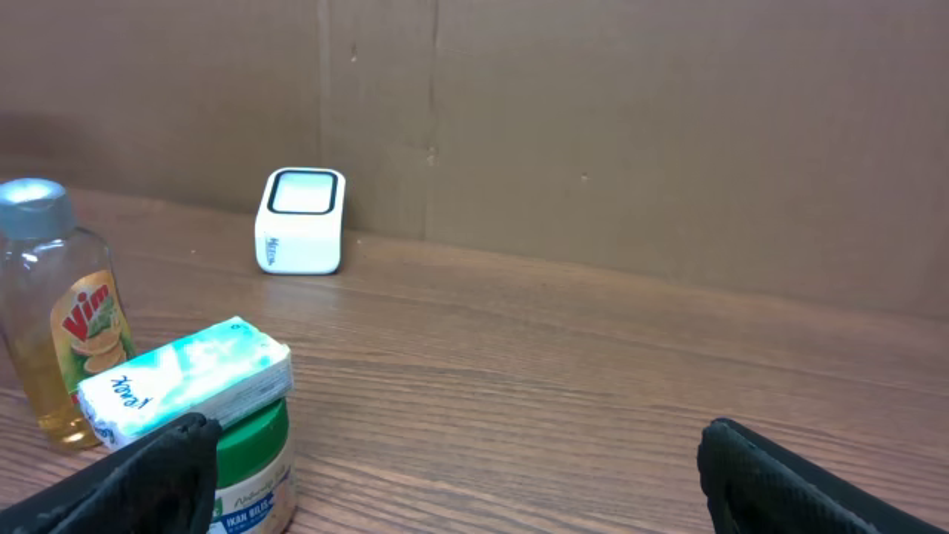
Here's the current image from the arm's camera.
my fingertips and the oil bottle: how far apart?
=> Approximately 288 millimeters.
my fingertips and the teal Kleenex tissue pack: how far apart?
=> Approximately 166 millimeters.
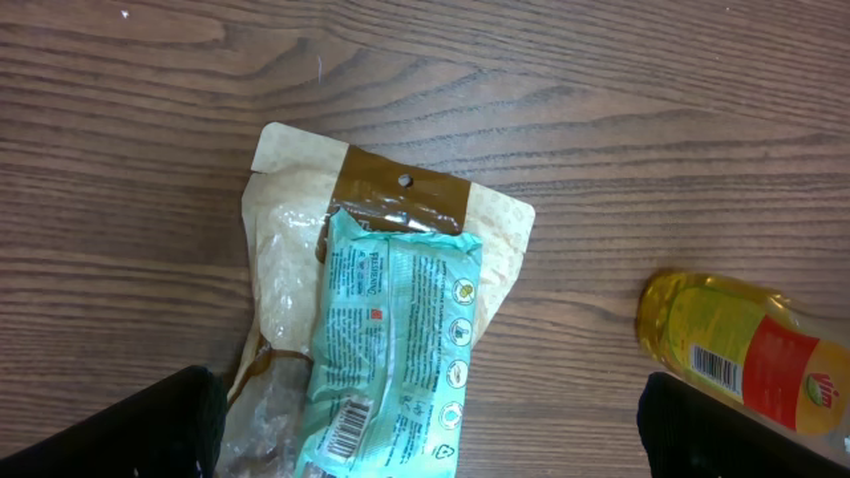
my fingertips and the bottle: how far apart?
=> Approximately 193 millimeters.
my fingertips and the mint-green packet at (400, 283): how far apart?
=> Approximately 107 millimeters.
